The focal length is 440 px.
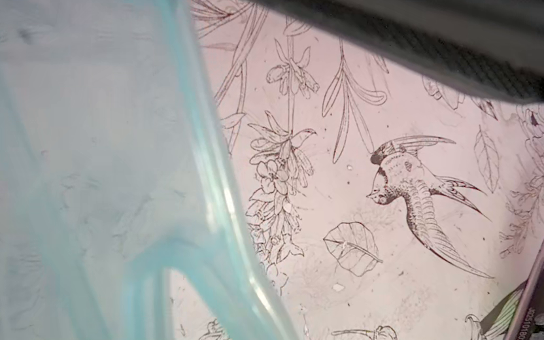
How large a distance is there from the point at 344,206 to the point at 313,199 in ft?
0.08

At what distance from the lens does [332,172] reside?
277mm

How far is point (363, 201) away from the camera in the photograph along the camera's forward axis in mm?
286

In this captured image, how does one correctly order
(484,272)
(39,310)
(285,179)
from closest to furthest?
(39,310)
(285,179)
(484,272)

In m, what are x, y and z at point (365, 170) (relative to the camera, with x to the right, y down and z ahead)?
(0.064, 0.001, 0.294)

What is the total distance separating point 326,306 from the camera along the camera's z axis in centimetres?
24.7

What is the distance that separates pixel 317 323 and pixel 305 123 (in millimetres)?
114

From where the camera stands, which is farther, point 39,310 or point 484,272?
point 484,272

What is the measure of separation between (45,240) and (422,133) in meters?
0.27

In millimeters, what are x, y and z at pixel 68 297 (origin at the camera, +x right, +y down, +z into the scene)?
(-79, 48, 180)

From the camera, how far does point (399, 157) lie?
317 millimetres

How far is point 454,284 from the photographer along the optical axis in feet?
1.04

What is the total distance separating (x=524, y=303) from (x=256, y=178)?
0.925 ft

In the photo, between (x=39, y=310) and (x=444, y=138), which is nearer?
(x=39, y=310)

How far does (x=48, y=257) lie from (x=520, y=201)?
0.39 metres

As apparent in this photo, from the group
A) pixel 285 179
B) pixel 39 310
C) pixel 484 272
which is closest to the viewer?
pixel 39 310

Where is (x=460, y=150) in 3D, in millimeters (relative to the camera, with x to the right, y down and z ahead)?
(162, -15, 364)

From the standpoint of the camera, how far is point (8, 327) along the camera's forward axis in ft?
0.55

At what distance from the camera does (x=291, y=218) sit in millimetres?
252

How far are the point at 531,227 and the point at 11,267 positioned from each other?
41.8 cm

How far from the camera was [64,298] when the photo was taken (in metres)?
0.18

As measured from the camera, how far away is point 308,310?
24.1 cm
